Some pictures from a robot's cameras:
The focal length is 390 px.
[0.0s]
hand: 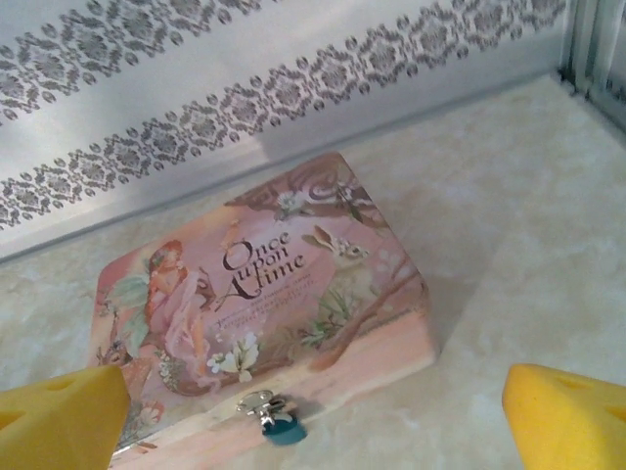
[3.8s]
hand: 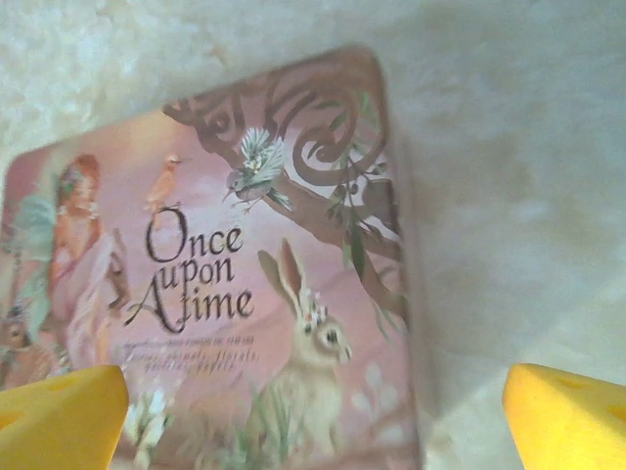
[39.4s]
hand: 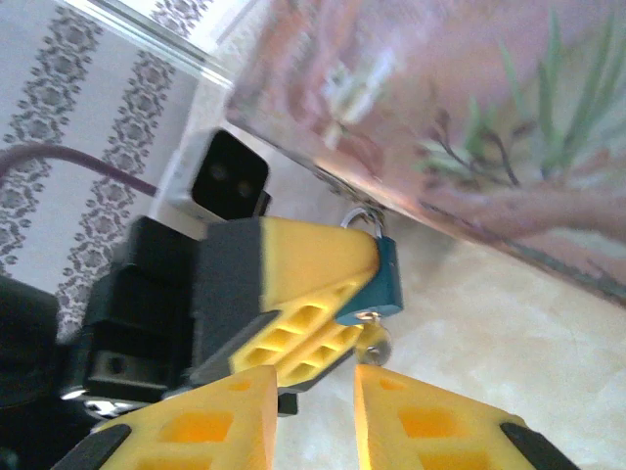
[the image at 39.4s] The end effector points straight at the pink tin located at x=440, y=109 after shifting 2.9 cm right and 6.1 cm up.
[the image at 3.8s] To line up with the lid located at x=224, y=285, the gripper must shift left.
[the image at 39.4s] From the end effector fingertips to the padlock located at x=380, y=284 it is 4.2 cm.
